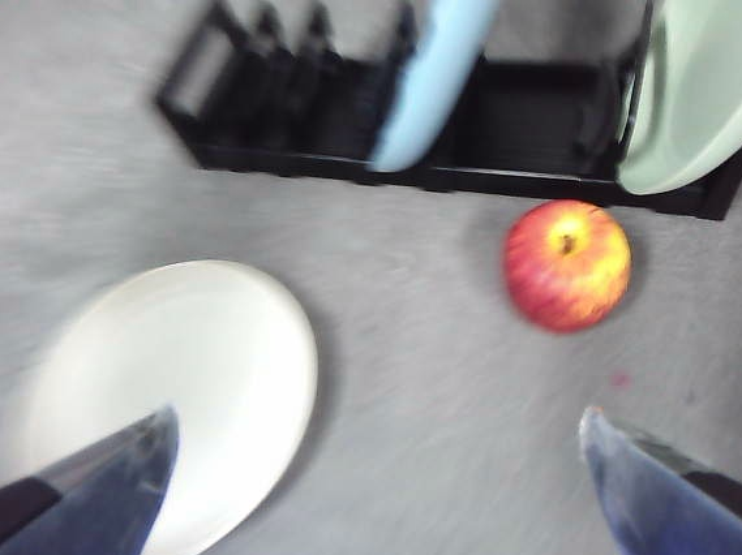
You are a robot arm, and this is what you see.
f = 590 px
Query: Does the apple at (566, 248) stretch wider than 5.2 inches? Reply YES or NO.
Result: NO
Query: Distance from the apple at (566, 248) to the plate at (205, 338)? Measure in inches.
Result: 9.9
Query: Tell me the distance from the camera to the apple at (566, 248). Measure in inches.
Result: 12.6
